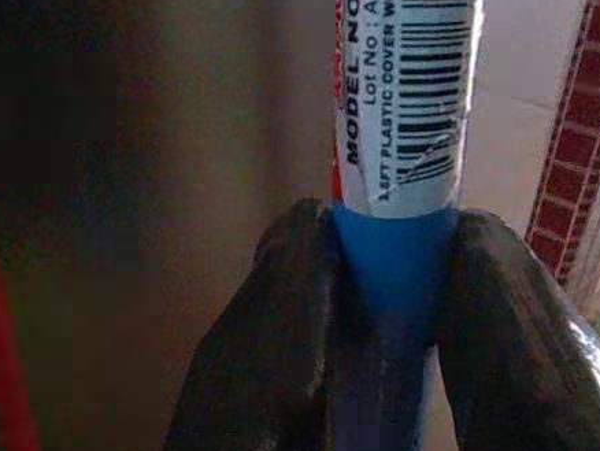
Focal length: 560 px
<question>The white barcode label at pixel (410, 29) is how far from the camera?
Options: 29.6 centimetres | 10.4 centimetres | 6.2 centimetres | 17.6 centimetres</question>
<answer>6.2 centimetres</answer>
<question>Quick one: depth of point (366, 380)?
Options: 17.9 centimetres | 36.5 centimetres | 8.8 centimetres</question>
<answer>8.8 centimetres</answer>
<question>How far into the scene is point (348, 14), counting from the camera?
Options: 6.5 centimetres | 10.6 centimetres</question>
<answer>6.5 centimetres</answer>
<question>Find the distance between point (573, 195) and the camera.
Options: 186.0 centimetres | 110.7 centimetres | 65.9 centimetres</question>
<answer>65.9 centimetres</answer>
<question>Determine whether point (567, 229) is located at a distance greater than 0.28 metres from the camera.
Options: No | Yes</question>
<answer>Yes</answer>
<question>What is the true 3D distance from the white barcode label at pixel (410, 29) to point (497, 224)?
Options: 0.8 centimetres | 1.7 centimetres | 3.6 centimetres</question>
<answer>3.6 centimetres</answer>
